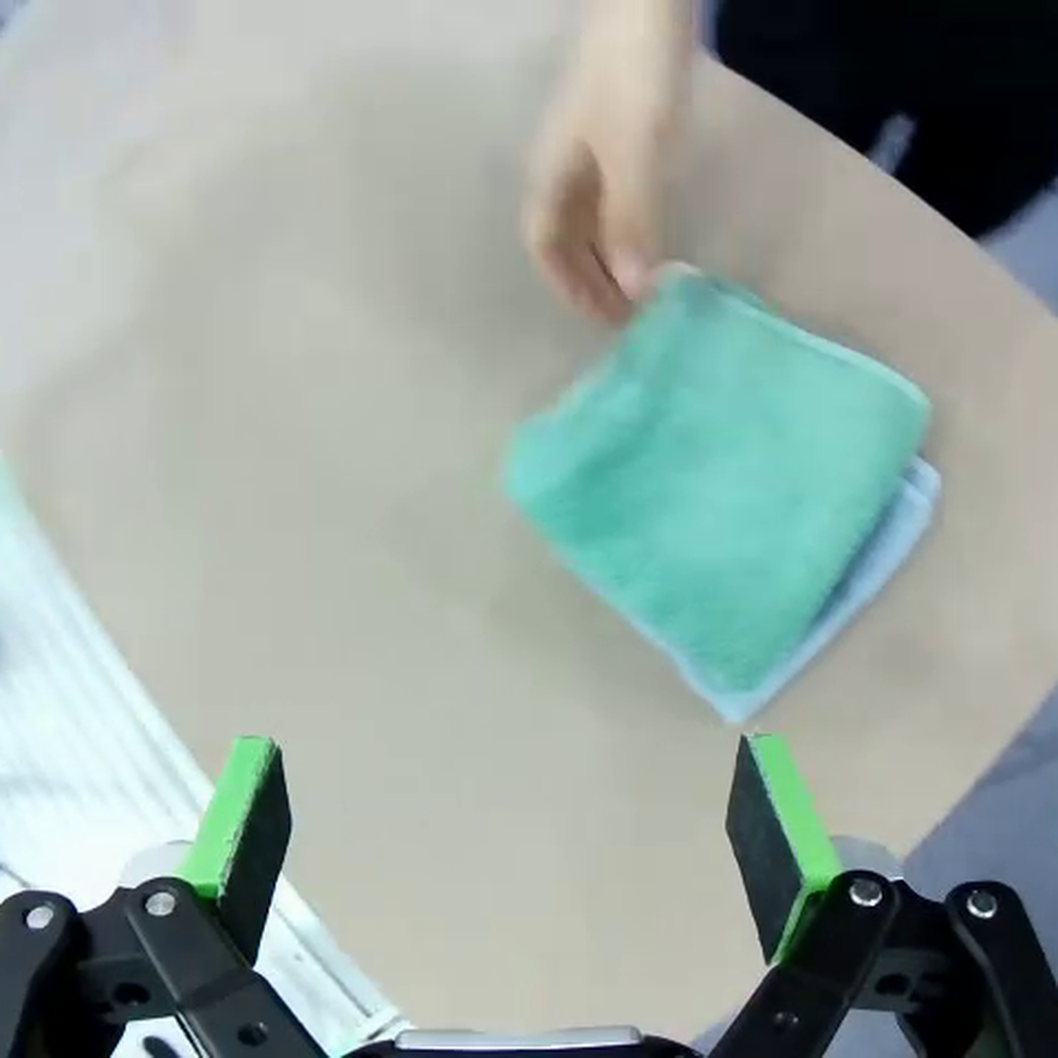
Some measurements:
Prompt: Need depth of the green towel located at (713, 474) from the camera.
(1) 39.5 cm
(2) 25.1 cm
Response: 1

Prompt: Width across the green towel located at (713, 474), please.
(1) 16.1 cm
(2) 8.0 cm
Response: 1

